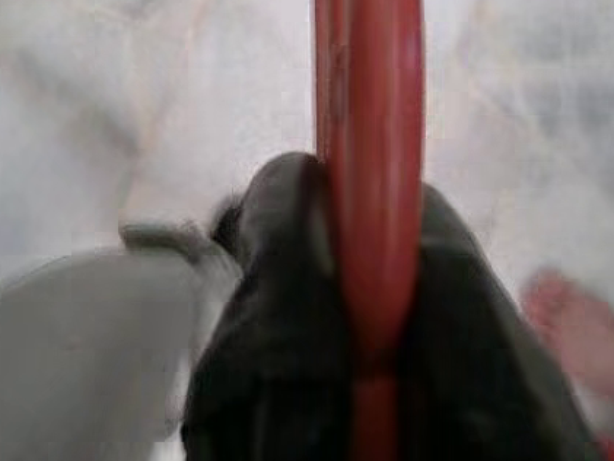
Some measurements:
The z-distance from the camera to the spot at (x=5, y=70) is 61.9cm.
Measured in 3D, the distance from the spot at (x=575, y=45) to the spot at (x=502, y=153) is 13.9cm.
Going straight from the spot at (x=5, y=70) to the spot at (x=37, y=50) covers 4.2cm.
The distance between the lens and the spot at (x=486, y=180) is 65.2cm.
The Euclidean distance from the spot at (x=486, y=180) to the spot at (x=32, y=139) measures 49.8cm.
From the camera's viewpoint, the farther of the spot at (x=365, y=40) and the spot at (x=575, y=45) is the spot at (x=575, y=45).
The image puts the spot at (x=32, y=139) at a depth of 62.4cm.
